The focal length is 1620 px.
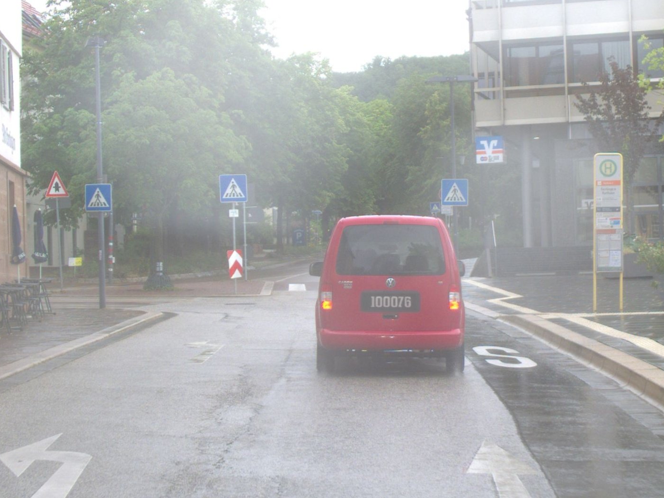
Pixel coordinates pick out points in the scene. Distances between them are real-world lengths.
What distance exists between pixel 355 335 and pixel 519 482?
7602mm

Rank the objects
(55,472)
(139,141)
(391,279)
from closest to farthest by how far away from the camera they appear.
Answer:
(55,472), (391,279), (139,141)

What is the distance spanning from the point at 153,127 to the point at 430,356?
31104mm

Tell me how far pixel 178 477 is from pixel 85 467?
2.47ft

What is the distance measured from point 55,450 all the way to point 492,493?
3.63 meters

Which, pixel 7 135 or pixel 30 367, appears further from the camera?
pixel 7 135

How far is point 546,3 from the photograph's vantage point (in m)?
63.7

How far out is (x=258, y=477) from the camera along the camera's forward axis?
34.3ft

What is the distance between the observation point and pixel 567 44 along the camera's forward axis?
64618 mm

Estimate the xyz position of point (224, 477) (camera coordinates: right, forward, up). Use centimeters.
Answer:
(-69, 1039, -146)

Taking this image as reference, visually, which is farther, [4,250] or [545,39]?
[545,39]

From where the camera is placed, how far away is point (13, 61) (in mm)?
31189

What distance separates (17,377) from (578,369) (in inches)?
267

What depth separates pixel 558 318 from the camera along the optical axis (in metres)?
27.9

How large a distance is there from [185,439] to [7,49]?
1925cm

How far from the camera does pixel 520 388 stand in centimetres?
1787

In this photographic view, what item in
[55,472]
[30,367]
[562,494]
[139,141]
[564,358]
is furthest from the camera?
[139,141]

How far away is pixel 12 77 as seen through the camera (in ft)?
102

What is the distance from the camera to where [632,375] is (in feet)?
59.7

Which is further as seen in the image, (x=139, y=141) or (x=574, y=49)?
(x=574, y=49)

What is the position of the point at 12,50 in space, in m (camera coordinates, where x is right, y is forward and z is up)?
(-6.14, 31.17, 3.78)

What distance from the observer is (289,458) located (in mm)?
11320

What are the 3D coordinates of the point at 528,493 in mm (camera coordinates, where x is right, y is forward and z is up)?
(1214, 10014, -1502)
